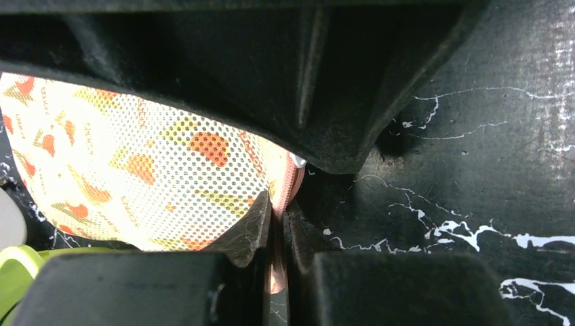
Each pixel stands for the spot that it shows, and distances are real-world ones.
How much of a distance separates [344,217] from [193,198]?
0.082m

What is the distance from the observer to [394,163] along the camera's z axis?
0.147m

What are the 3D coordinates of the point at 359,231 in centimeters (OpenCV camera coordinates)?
(4.2, 3.5, 15.9)

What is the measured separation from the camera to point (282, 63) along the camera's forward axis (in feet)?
0.222

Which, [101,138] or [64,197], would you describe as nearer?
[101,138]

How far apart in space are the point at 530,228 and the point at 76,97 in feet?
0.799

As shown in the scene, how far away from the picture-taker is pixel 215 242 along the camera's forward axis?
8.7 centimetres

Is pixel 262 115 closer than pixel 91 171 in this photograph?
Yes

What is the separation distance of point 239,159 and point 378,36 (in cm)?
9.5

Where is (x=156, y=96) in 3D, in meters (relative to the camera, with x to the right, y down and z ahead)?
(-0.026, -0.015, 0.061)

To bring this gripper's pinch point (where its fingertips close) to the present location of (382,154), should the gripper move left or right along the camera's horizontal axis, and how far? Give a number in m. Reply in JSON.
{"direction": "right", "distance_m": 0.053}

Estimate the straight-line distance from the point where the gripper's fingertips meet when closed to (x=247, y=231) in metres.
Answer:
0.056

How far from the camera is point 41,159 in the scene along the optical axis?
200 millimetres

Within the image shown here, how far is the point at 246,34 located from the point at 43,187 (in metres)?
0.222

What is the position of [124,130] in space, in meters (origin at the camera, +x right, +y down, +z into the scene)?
(-0.088, -0.020, 0.162)

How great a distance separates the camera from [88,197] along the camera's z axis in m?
0.190

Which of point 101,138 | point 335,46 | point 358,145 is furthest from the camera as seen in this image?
point 101,138

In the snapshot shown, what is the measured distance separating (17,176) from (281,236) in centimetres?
44.6

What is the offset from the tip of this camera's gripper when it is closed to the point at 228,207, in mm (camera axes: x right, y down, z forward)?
(-26, 3, 2)

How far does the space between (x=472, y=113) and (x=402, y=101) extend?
0.083 m

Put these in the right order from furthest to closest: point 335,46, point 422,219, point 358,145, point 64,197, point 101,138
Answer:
point 64,197 → point 101,138 → point 422,219 → point 358,145 → point 335,46

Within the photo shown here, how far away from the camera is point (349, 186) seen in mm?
160

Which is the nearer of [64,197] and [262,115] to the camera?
[262,115]

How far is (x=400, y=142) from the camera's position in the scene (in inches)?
5.72

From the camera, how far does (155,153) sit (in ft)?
0.507

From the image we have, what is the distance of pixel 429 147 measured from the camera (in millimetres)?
139

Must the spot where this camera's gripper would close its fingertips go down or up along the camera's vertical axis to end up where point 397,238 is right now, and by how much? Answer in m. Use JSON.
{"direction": "down", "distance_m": 0.018}
